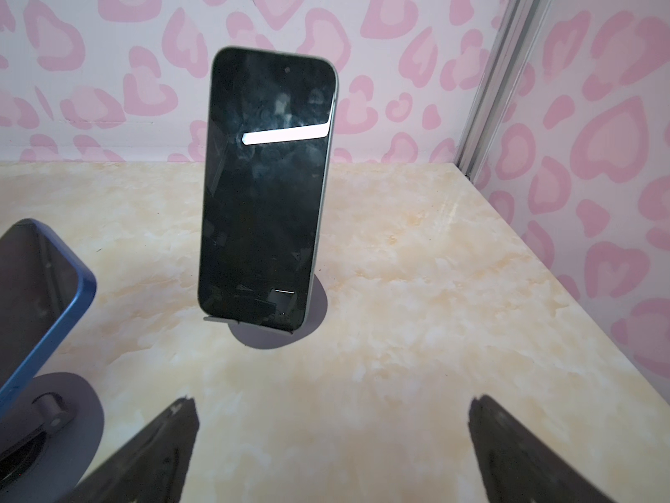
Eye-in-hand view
* **the blue-edged phone at 3,320 horizontal side vs hand:** Left.
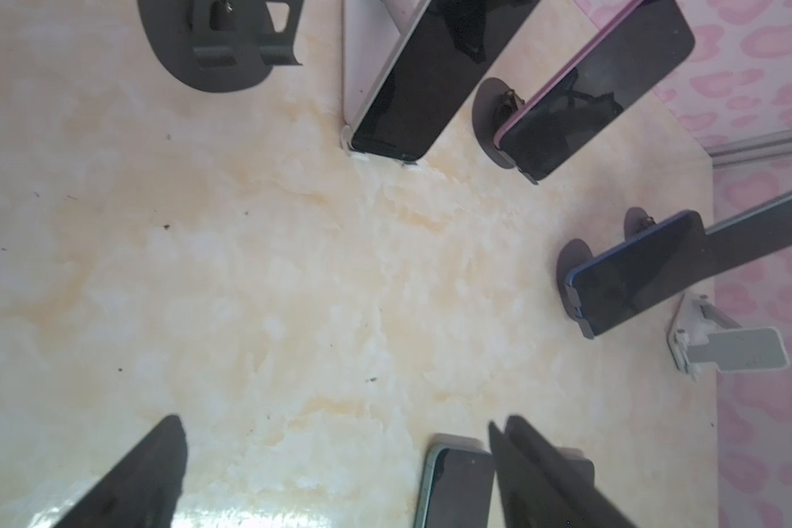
* **the round stand at 496,105 horizontal side vs hand:** Right.
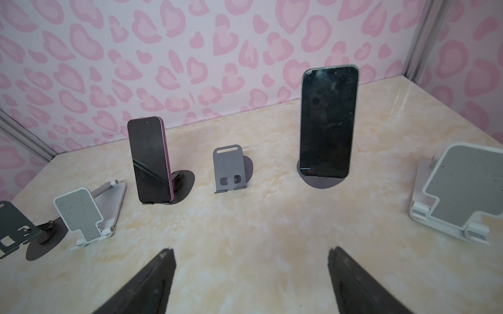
* **the grey stand at 317,184 horizontal side vs hand:** Right.
